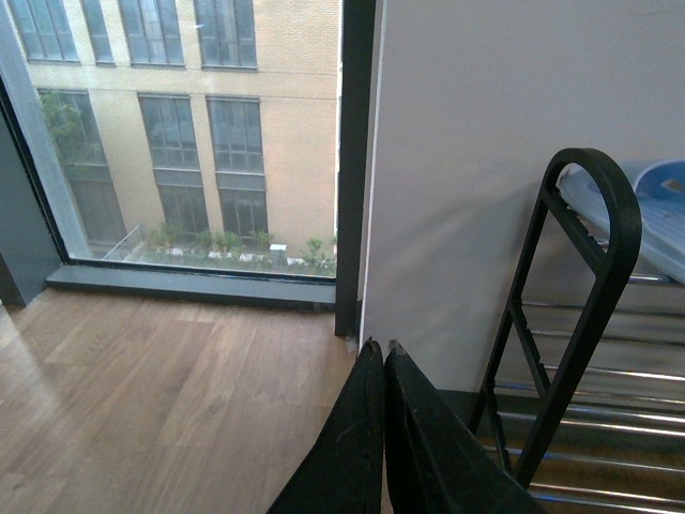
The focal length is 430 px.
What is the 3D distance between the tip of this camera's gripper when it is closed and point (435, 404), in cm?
2.7

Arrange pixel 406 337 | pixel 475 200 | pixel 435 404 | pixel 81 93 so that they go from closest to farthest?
pixel 435 404, pixel 475 200, pixel 406 337, pixel 81 93

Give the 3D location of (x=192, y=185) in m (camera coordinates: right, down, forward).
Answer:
(-0.342, -0.177, 0.976)

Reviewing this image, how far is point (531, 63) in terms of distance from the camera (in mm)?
440

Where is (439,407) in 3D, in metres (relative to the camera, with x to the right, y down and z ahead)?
(0.017, 0.025, 0.075)

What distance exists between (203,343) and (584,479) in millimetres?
781

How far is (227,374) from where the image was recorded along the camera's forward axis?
2.906 feet

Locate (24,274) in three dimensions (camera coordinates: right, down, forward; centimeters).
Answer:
(-77.5, 2.9, 103.3)

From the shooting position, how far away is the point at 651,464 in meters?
0.721

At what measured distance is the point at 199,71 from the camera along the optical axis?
819mm

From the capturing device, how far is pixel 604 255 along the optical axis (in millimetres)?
352

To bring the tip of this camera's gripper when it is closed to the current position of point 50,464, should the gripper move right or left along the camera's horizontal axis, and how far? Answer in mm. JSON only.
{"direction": "left", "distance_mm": 497}

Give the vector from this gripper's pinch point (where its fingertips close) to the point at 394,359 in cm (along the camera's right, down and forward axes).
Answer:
(0.2, -0.1, -1.2)

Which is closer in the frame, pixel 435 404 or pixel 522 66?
pixel 435 404

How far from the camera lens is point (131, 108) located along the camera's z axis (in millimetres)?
889

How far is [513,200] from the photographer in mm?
522

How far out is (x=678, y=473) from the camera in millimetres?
715

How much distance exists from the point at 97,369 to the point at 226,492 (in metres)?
0.411

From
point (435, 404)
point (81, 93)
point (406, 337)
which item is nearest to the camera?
point (435, 404)

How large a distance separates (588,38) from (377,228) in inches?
11.93

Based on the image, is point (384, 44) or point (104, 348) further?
point (104, 348)

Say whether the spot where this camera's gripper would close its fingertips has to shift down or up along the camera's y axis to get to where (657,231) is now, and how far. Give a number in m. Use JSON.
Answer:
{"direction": "up", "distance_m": 0.047}

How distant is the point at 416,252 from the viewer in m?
0.576

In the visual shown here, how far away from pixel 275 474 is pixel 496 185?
22.23 inches

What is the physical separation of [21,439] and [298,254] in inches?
25.31

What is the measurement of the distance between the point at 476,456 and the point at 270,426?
77.8cm

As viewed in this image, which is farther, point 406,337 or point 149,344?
point 149,344
